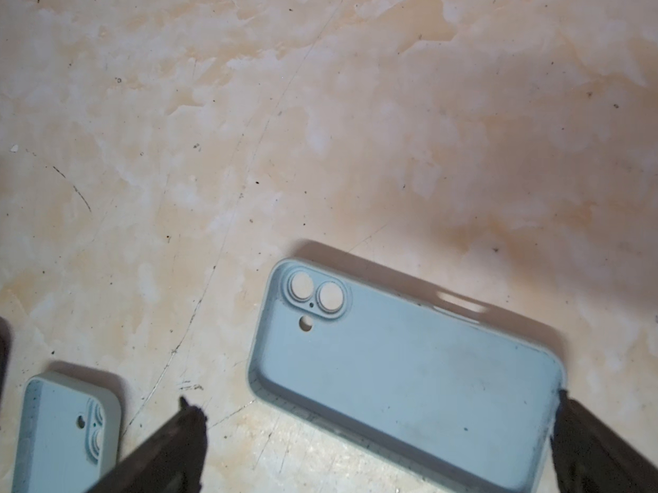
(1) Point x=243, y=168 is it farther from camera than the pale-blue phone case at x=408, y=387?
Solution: Yes
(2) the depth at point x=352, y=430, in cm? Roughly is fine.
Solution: 19 centimeters
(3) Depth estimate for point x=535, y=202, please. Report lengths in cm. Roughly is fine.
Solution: 15 centimeters
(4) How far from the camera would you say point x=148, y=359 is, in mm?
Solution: 239 millimeters
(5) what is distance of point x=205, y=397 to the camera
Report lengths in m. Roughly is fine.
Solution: 0.22 meters
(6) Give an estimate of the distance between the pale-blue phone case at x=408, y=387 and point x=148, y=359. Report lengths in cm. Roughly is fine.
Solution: 16 centimeters
